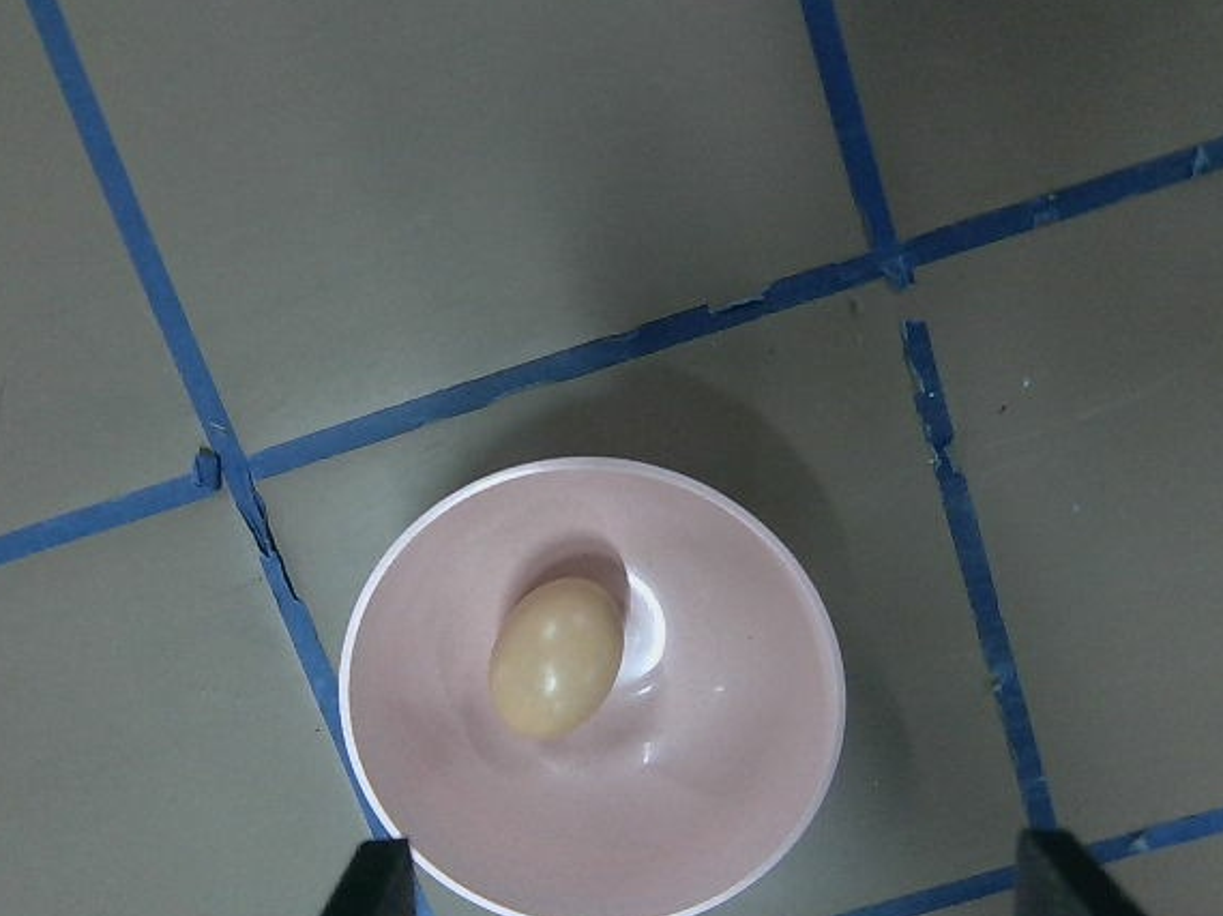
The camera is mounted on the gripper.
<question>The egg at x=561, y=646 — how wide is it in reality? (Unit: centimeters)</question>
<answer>4.2 centimeters</answer>
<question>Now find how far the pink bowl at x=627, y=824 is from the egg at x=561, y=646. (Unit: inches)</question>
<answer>2.6 inches</answer>
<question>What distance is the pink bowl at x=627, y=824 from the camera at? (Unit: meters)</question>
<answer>0.339 meters</answer>
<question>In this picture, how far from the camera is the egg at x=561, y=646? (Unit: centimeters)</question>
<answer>33.0 centimeters</answer>
